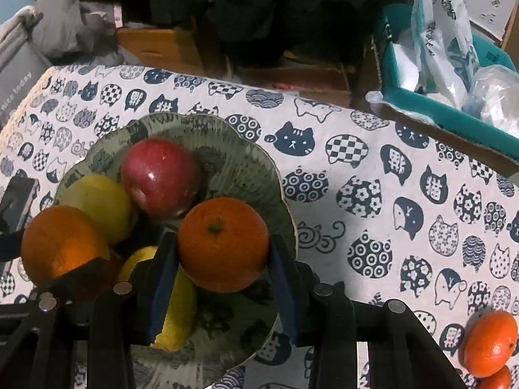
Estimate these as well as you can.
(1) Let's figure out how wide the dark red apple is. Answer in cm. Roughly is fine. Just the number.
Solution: 7
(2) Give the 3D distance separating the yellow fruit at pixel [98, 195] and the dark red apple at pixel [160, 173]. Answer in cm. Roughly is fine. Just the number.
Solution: 6
